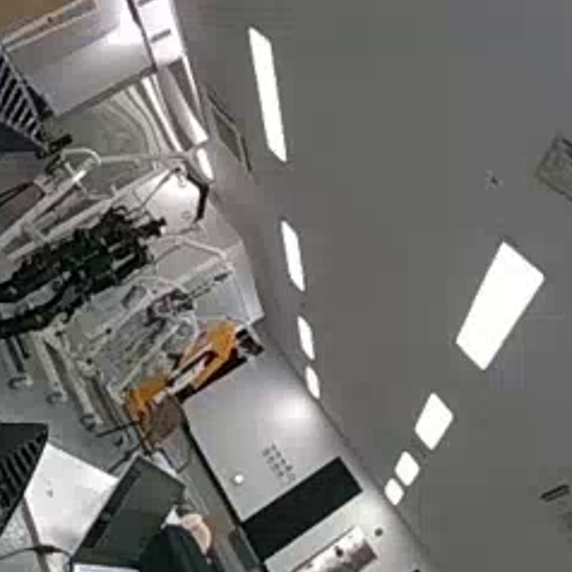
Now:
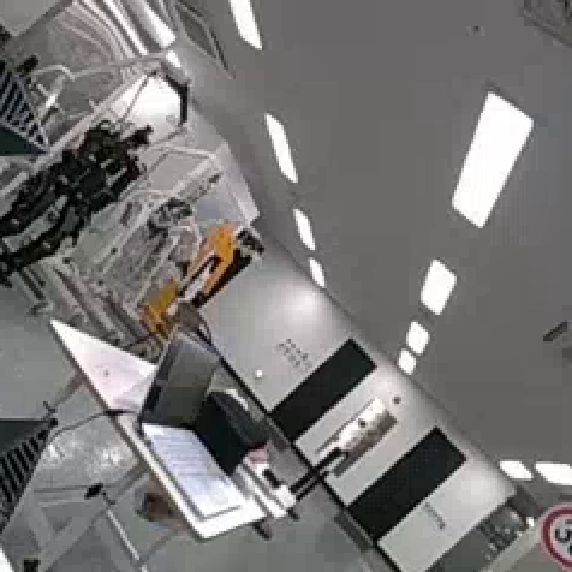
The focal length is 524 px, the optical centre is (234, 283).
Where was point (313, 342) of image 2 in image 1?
[300, 454]
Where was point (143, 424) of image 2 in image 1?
[75, 565]
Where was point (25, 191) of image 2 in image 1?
[28, 262]
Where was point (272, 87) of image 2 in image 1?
[293, 199]
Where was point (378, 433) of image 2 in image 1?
[354, 566]
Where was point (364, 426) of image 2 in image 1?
[340, 555]
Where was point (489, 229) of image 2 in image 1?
[491, 372]
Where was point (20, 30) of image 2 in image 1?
[62, 109]
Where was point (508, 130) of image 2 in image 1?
[518, 282]
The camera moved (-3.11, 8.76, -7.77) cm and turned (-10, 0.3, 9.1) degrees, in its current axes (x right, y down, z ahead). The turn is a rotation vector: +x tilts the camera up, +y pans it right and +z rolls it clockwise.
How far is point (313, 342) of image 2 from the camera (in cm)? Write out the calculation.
Match in image 1: (300, 454)
Lens distortion: small
Corrected for the turn = (300, 454) rotated by (10, -0.3, -9.1) degrees = (313, 346)
Parallax in y = 346 - 342 = 4 px, too small to triangulate
Depth by eye: about 845.9 cm
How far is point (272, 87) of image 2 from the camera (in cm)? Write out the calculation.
Match in image 1: (293, 199)
Lens distortion: small
Corrected for the turn = (293, 199) rotated by (10, -0.3, -9.1) degrees = (271, 93)
Parallax in y = 93 - 87 = 6 px, too small to triangulate
Depth by eye: about 493.4 cm
